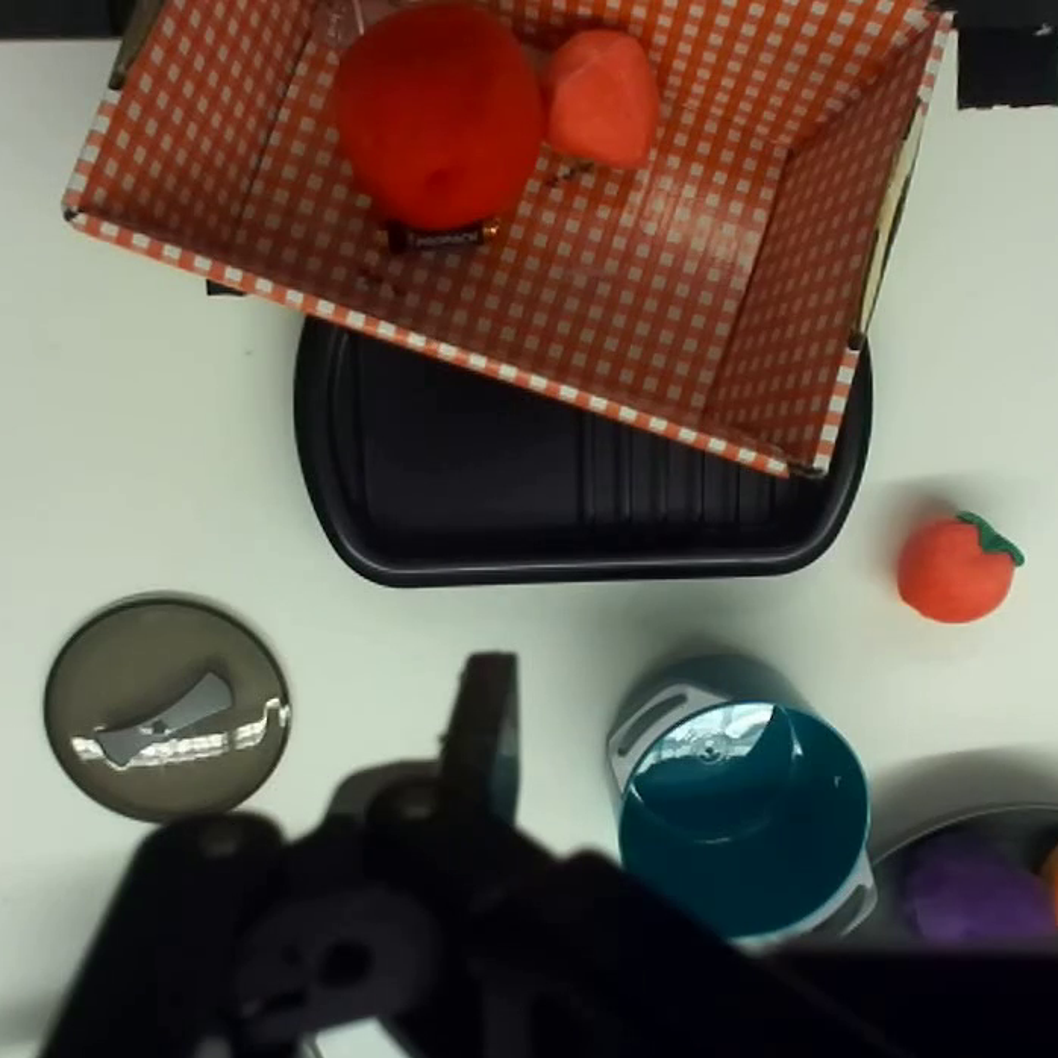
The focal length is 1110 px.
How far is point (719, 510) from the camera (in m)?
0.536
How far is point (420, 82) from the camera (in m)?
0.395
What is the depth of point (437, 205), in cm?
41.8
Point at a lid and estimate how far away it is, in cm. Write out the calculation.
Location: (165, 702)
Opposite edges: (45, 726), (285, 687)
Apparent span = sqrt((285 - 45)**2 + (726 - 687)**2) = 243 px
Actual span ~ 11.3 cm
Depth = focal length * actual span / apparent span = 1110 * 11.3 / 243 = 51.6 cm
